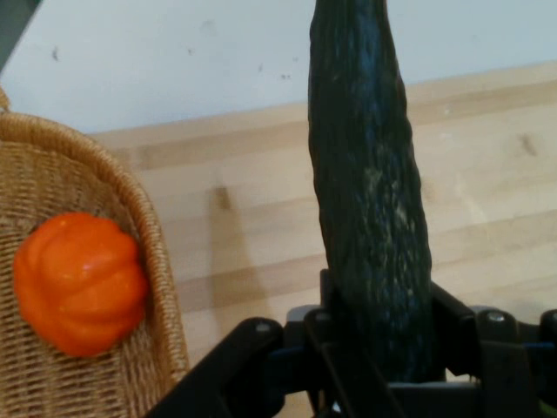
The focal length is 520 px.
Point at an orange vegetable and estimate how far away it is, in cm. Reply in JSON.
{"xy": [80, 282], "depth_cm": 27.9}
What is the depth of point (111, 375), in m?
0.33
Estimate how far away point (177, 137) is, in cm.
43.3
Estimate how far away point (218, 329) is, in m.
0.35
